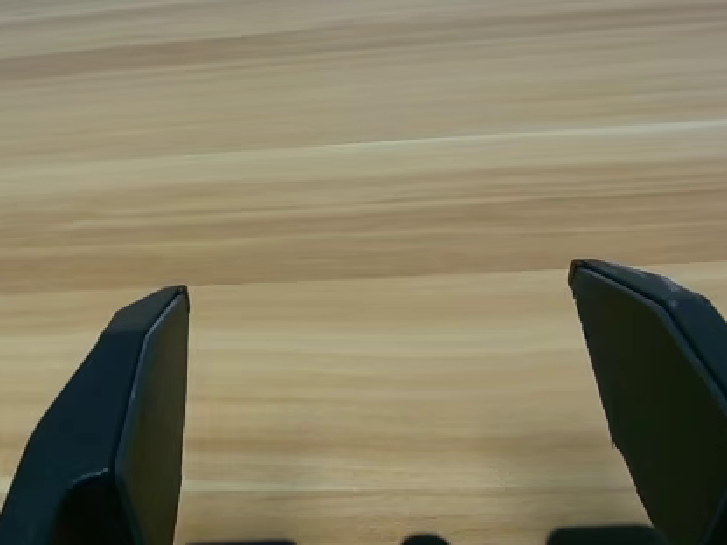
<question>Is pixel [547, 332] nearer than 0.1 metres to the camera or not?</question>
<answer>No</answer>
<question>How far is pixel [313, 489] from where the picture was taken? Tell me briefly.</question>
<answer>About 0.171 metres from the camera.</answer>
<question>Depth reading at pixel [635, 208]? Tell me briefly.</question>
<answer>Roughly 0.256 metres from the viewpoint.</answer>
<question>Which of pixel [292, 427] and pixel [685, 215] is the camera farther from? Answer in a sentence.</question>
<answer>Pixel [685, 215] sits farther back.</answer>
<question>Which of pixel [159, 156] or pixel [525, 458] is the shorter distance from the camera? Answer in a sentence.</question>
<answer>That would be pixel [525, 458].</answer>
<question>How much distance lies between pixel [635, 208] and pixel [159, 156], point to point? Answer in a sentence.</question>
<answer>I'd say 0.191 metres.</answer>
<question>If I drew a straight line from pixel [292, 427] to pixel [547, 332], how long would it be? Tell me briefly.</question>
<answer>approx 0.082 metres</answer>
